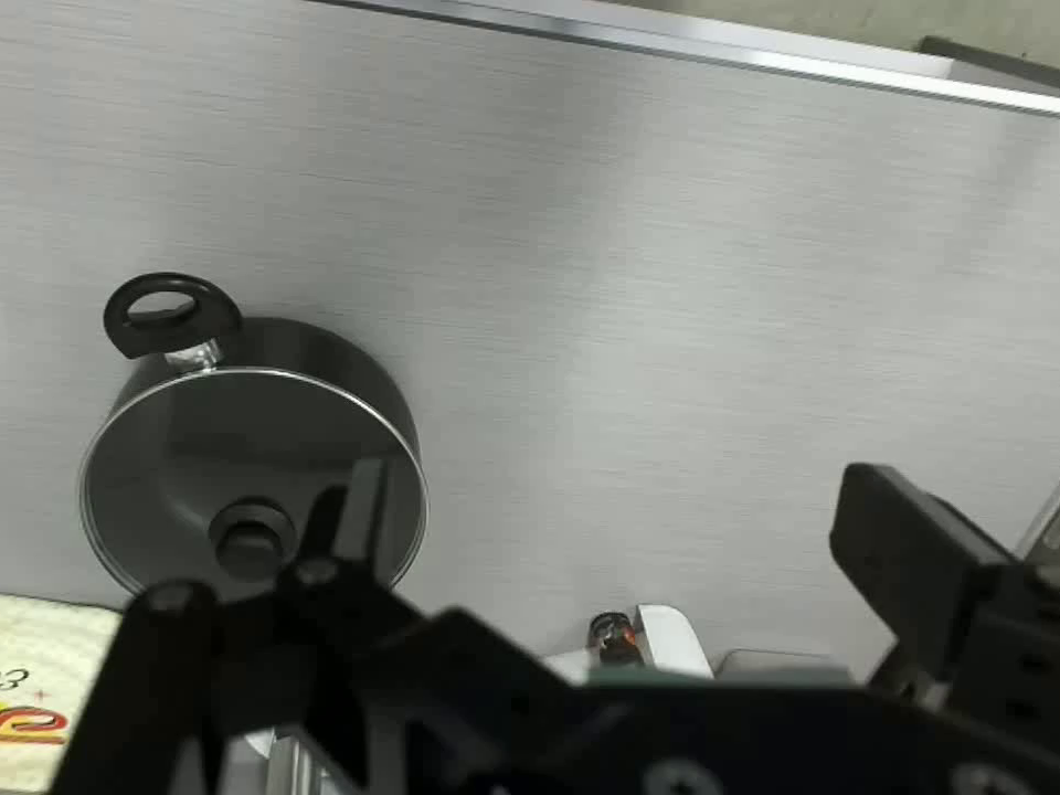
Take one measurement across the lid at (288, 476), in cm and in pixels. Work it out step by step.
Actual size ≈ 23.9 cm
Edge pixels: (82, 499), (417, 463)
Size in pixels = √((417 − 82)² + (499 − 463)²) = 337 px
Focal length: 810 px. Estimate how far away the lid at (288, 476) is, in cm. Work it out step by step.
Distance from the camera = focal length × actual size / size in pixels = 810 × 23.9 / 337 = 57.4 cm
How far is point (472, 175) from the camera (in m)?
0.578
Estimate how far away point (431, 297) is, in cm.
62.6
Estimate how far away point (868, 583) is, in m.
0.149
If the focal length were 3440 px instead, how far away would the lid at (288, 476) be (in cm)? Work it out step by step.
Distance from the camera = focal length × actual size / size in pixels = 3440 × 23.9 / 337 = 244.0 cm
